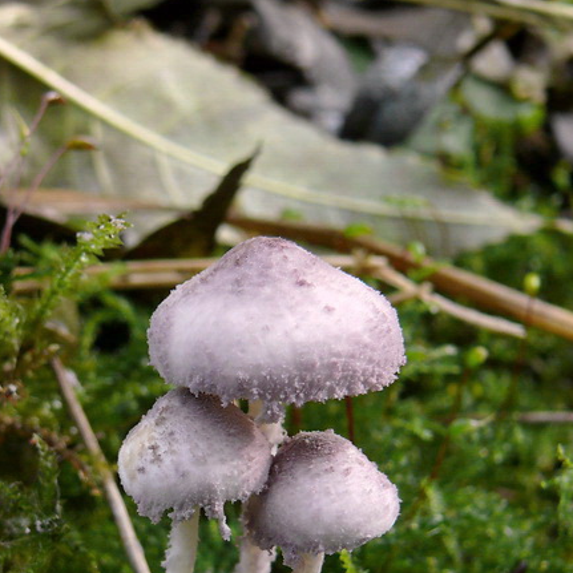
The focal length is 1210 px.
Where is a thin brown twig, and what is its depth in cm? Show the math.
Position in the image: (174, 270)
Opposite edges: (15, 281), (384, 262)
Size in pixels = √((384 - 15)² + (281 - 262)²) = 369 px
Physical size ≈ 3.8 cm
Distance = focal length × physical size / size in pixels = 1210 × 3.8 / 369 = 12.5 cm
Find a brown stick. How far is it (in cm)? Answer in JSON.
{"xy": [109, 485], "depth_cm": 10.2}
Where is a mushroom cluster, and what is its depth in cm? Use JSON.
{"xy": [250, 458], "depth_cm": 8.2}
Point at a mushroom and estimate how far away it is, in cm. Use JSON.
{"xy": [269, 364], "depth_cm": 7.8}
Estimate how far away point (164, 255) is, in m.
0.127
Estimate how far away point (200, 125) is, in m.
0.142
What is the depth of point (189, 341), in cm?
7.9
